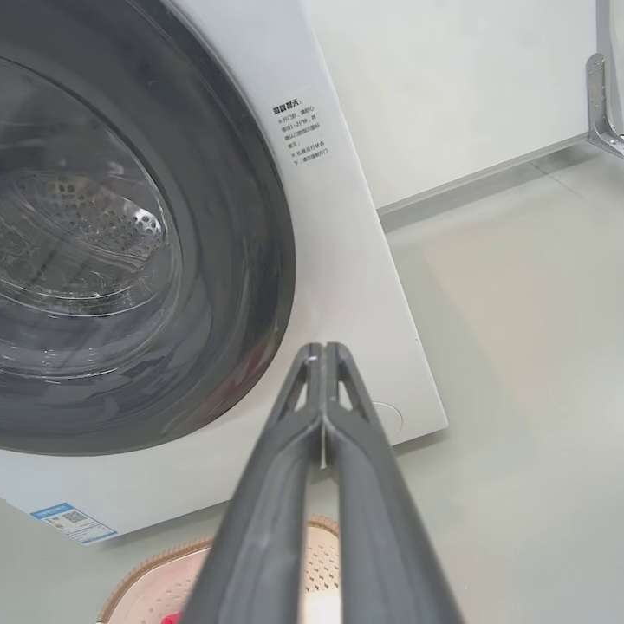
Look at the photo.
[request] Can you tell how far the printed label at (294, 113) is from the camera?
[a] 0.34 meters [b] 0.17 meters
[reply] [a] 0.34 meters
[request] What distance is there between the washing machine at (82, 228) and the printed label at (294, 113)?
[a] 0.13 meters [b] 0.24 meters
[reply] [b] 0.24 meters
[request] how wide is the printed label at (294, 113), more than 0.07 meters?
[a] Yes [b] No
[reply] [b] No
